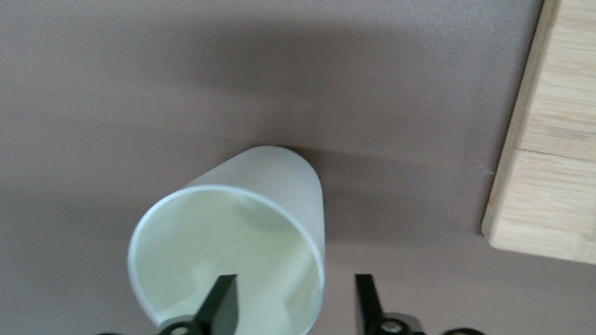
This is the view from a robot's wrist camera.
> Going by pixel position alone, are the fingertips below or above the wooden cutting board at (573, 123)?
below
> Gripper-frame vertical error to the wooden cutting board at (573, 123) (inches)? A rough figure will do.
3 up
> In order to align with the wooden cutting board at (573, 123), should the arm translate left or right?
right
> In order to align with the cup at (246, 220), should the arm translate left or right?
left
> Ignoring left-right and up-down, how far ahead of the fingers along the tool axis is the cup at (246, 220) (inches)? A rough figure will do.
2
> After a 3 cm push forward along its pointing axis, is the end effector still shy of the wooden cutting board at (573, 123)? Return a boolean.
false
